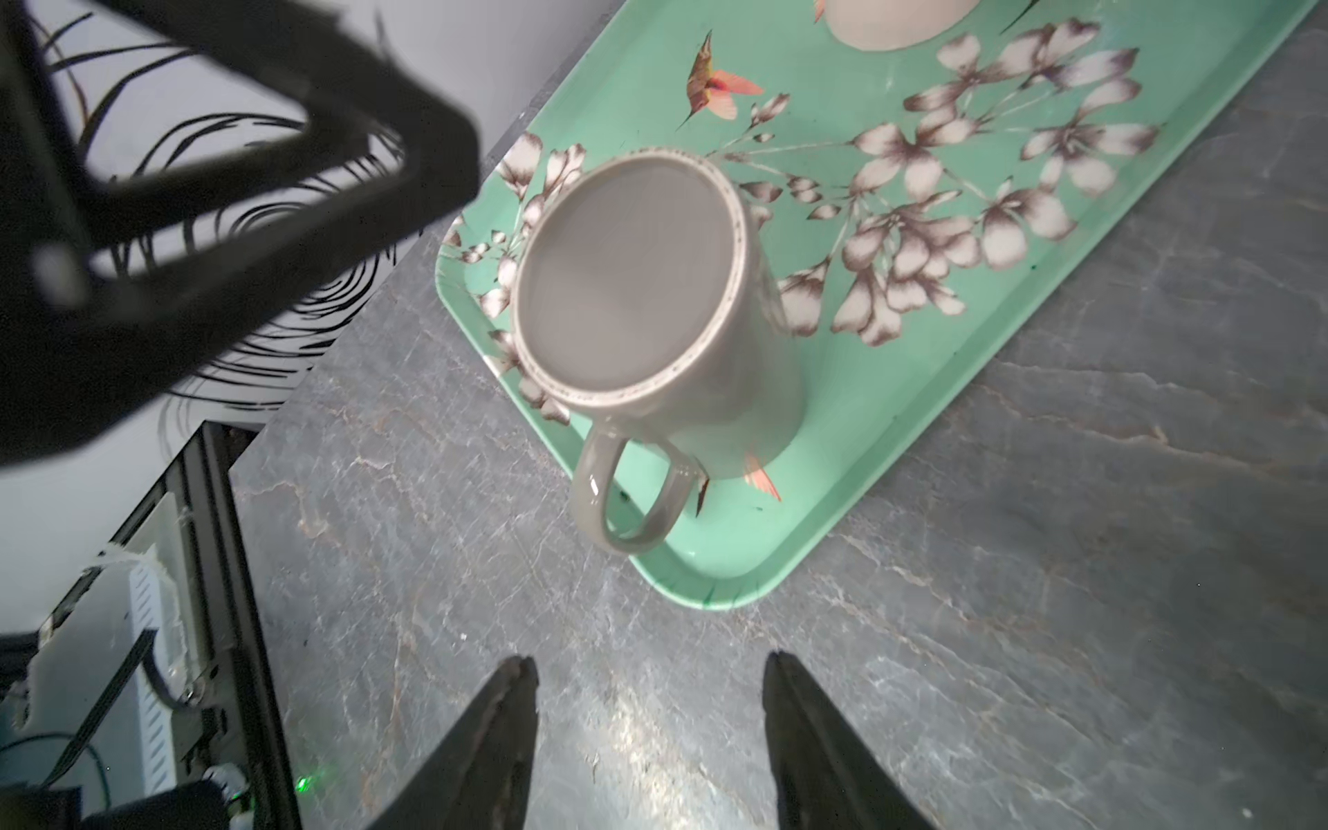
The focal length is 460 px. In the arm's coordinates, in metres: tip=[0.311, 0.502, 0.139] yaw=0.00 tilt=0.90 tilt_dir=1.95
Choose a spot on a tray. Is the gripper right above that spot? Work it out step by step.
Tray: pixel (827, 503)
Where the gripper would land: (763, 632)
Error right in the image ~ 0.033 m
Error up in the image ~ 0.048 m
Image right, in the arm's axes = (cos(yaw), sin(yaw)) = (cos(0.00), sin(0.00)) = (1.000, 0.000)
Image up, in the arm's axes = (-sin(yaw), cos(yaw)) = (0.000, 1.000)
Move = error right * image right + error up * image up = 0.033 * (1.000, 0.000) + 0.048 * (0.000, 1.000) = (0.033, 0.048) m
Goal = tip + move = (0.311, 0.502) + (0.033, 0.048) = (0.344, 0.550) m
Length of the move = sqrt(0.033**2 + 0.048**2) = 0.058 m
Lined up (within 0.02 m)? 0.058 >= 0.02, so no
